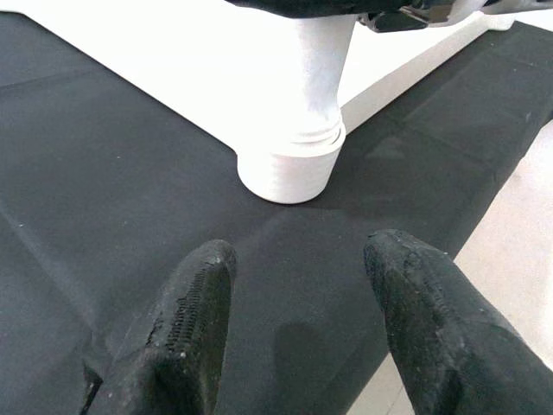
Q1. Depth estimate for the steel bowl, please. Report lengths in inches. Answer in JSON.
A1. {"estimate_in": null}

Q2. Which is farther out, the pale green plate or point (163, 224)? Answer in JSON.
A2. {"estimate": null}

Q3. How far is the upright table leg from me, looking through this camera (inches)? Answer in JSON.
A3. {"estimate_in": 6.1}

